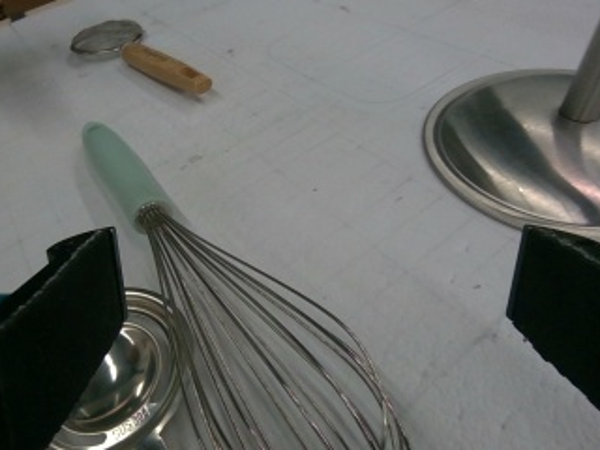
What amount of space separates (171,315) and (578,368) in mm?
138

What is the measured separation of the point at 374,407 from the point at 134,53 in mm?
332

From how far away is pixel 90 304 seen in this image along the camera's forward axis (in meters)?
0.077

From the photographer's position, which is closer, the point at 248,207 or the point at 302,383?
the point at 302,383

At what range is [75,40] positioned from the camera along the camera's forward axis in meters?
0.387

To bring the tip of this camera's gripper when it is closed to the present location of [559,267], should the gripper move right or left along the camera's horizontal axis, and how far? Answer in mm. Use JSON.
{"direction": "right", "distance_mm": 47}

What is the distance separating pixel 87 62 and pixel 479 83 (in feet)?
1.113

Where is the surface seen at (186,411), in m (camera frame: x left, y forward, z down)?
(0.043, 0.151, 0.070)

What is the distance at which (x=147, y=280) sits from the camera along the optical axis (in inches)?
7.69

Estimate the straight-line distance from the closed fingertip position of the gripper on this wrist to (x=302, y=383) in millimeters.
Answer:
70

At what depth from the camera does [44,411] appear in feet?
0.201

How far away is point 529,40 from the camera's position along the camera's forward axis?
31.0cm

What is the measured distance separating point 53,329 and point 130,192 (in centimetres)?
15.4

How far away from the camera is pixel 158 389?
0.470 ft

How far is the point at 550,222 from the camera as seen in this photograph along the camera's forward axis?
19.2 centimetres

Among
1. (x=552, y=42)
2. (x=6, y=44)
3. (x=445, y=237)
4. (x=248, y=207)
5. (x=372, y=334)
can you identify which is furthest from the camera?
(x=6, y=44)

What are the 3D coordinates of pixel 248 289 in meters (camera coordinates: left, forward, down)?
(0.024, 0.187, 0.030)

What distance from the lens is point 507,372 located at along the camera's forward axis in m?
0.153

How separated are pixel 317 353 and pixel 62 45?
42.5 cm

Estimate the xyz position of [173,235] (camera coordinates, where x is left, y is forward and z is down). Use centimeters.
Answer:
(6.4, 20.3, 0.5)

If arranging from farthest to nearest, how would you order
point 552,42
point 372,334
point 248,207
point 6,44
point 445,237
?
point 6,44, point 552,42, point 248,207, point 445,237, point 372,334

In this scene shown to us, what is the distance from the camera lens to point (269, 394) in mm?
154

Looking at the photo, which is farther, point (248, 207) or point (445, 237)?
point (248, 207)

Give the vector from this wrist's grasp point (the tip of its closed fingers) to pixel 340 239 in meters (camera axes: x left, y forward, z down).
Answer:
(-0.018, 0.089, 0.001)

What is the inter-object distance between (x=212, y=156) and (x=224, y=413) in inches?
6.22

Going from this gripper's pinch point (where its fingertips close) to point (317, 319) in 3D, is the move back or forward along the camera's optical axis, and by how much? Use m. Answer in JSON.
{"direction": "forward", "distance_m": 0.061}

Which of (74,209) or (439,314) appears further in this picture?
(74,209)
